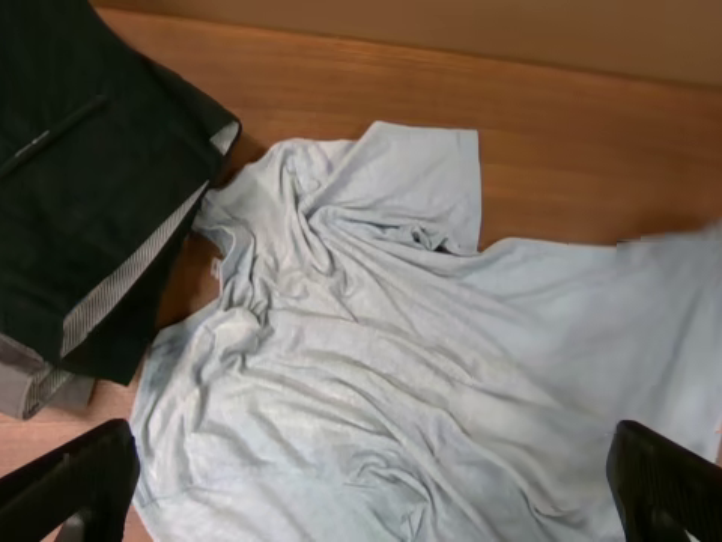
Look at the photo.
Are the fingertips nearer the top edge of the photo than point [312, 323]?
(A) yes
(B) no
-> B
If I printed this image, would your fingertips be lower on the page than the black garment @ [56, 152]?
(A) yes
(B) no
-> A
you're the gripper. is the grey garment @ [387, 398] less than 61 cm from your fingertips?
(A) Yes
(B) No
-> A
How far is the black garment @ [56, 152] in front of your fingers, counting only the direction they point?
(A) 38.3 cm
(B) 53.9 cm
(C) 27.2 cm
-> C
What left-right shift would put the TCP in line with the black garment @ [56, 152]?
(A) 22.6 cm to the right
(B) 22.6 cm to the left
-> B
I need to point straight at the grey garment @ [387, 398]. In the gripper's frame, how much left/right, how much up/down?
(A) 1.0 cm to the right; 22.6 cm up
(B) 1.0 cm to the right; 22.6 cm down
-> B
